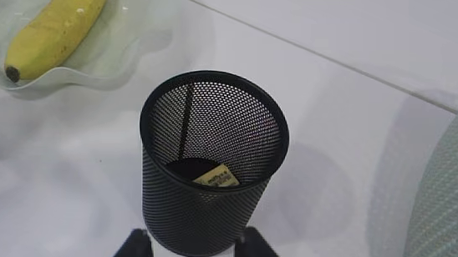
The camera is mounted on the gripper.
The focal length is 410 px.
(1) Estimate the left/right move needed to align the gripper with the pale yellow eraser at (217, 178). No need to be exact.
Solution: 2 cm right, approximately.
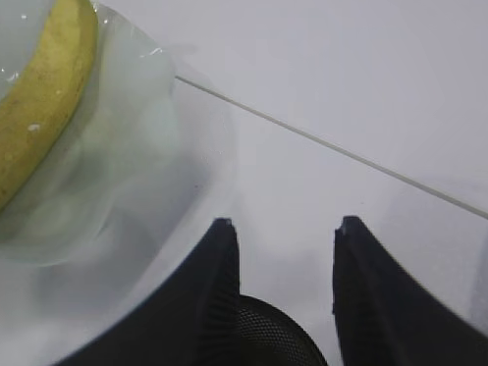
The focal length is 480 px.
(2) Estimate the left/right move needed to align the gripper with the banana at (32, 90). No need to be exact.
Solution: 16 cm left, approximately.
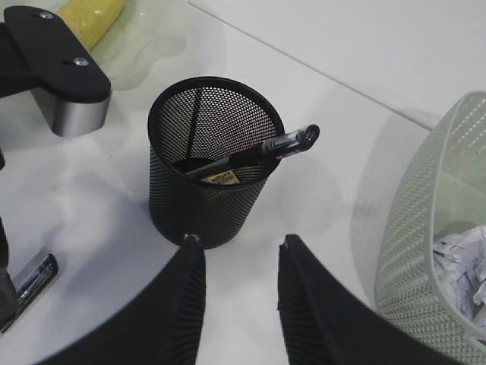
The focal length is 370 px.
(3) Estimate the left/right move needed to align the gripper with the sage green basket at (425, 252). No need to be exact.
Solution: 11 cm right, approximately.
